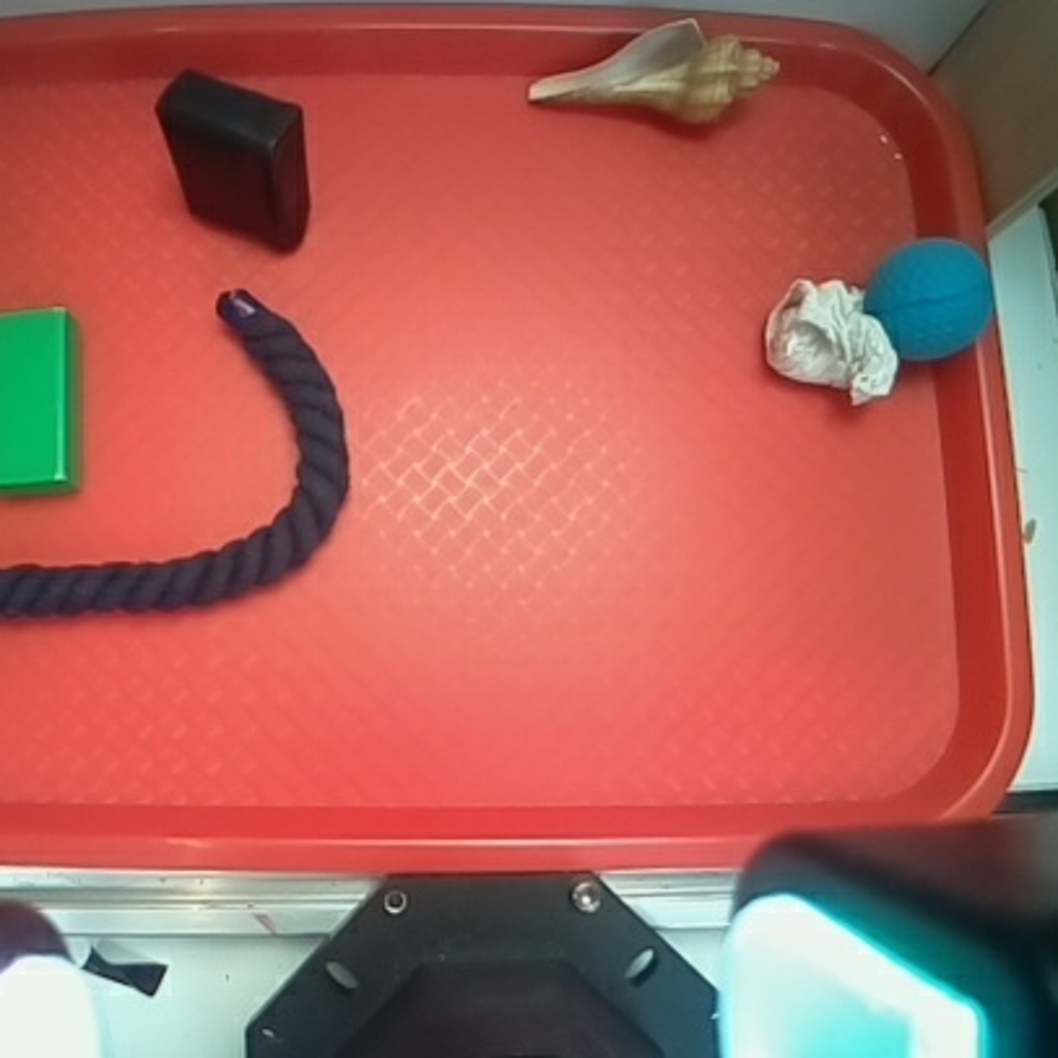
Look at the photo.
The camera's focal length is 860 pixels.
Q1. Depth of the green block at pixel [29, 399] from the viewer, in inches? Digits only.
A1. 11.1

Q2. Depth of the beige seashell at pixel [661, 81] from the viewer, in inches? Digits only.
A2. 11.8

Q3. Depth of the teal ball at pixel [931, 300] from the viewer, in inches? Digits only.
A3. 10.7

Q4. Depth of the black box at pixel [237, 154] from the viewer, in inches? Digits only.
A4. 10.4

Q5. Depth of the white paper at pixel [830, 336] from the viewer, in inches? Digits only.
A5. 11.1

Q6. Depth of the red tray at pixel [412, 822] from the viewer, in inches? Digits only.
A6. 10.8

